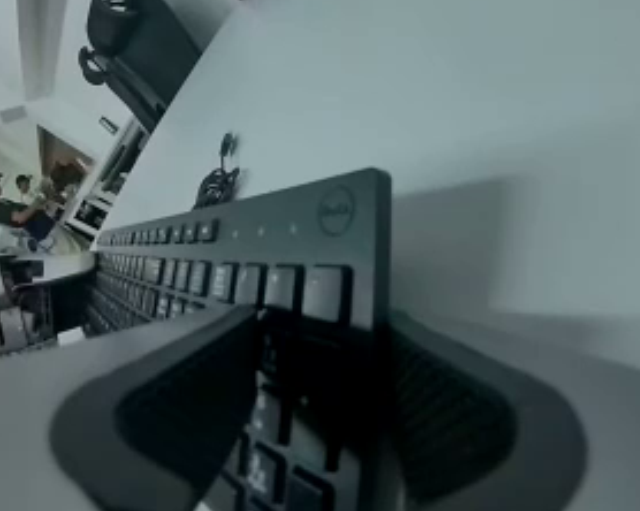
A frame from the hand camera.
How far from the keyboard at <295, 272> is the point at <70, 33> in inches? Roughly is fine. 82
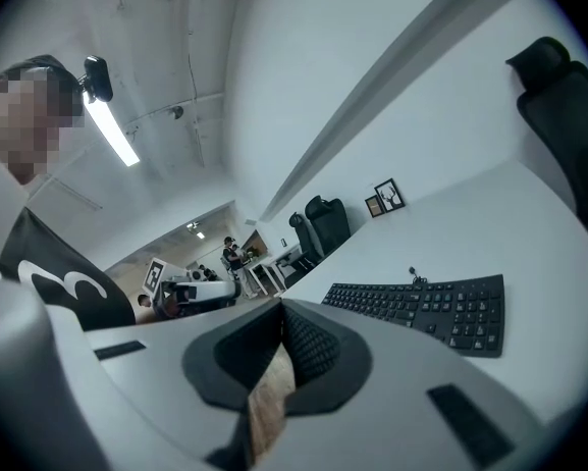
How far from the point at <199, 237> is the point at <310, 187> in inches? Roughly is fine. 172
